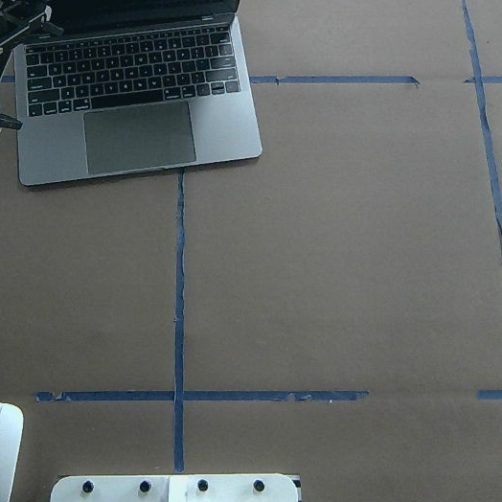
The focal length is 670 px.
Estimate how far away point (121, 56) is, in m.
0.897
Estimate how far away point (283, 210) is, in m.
0.834
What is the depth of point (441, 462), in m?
0.735
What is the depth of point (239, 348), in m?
0.776
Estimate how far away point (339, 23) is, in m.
0.933
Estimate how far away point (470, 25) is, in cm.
93.1
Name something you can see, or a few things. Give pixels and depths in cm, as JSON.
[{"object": "grey open laptop", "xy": [124, 62], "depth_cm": 89.5}]
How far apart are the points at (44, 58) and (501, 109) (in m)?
0.611
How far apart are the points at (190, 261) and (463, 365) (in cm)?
33.7
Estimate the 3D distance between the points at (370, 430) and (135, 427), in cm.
26.0
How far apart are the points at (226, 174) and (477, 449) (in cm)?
42.0
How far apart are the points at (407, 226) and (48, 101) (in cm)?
48.3
